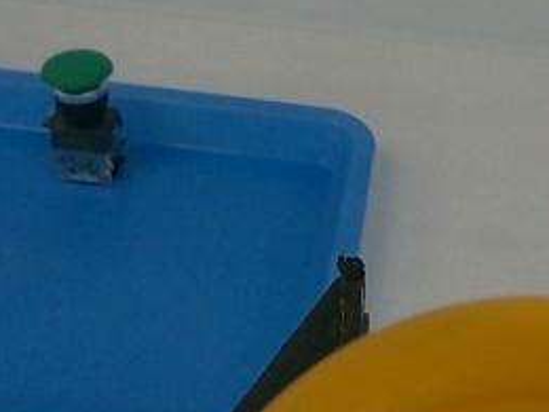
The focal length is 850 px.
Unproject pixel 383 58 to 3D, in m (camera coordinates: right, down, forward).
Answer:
(0.085, -0.116, 0.661)

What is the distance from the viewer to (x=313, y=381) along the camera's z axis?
0.08 m

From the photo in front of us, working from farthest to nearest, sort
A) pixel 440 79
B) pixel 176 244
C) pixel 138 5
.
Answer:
pixel 138 5, pixel 440 79, pixel 176 244

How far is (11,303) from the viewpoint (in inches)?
18.64

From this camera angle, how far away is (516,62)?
658mm

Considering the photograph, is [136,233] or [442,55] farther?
[442,55]

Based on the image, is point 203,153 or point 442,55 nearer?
point 203,153

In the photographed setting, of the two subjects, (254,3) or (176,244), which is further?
(254,3)

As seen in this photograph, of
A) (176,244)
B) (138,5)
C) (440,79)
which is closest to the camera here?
(176,244)

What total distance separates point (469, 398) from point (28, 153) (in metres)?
0.52

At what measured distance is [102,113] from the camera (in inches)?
20.15

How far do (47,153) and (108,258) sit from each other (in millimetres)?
104

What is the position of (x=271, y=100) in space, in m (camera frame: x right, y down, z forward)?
(-0.002, -0.075, 0.609)

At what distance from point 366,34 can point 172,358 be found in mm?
349

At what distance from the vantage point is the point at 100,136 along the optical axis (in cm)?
51.4

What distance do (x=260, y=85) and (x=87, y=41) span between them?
14.3cm

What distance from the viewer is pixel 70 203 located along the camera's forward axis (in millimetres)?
526

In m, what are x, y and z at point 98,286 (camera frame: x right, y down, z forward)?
(-0.090, 0.041, 0.480)

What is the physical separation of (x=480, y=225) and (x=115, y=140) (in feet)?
0.73

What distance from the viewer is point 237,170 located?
1.800ft

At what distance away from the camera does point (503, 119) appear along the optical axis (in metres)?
0.60

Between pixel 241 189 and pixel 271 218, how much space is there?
3.2 cm

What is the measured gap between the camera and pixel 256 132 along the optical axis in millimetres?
552
